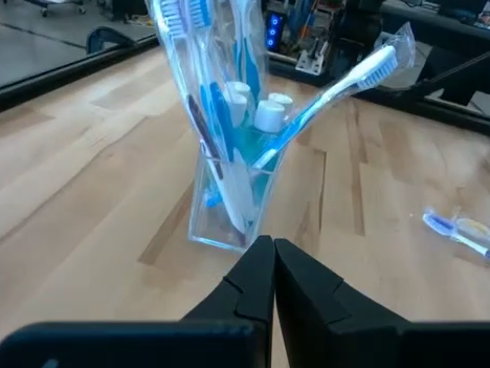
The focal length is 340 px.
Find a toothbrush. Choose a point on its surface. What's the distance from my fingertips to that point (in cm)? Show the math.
Where the fingertips would meet: at (274, 251), depth: about 11.0 cm
Toothbrush: at (378, 66), depth: about 23.1 cm
Ahead = object depth - fingertip depth = 23.1 - 11.0 = 12.1 cm
Right of the fingertips: about 8.3 cm
Down from the fingertips: about -10.5 cm
Total distance = sqrt(ahead^2 + right^2 + down^2) = sqrt(12.1^2 + 8.3^2 + (-10.5)^2) = 18.0 cm
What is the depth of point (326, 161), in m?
0.444
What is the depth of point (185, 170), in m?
0.362
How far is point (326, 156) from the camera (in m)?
0.454
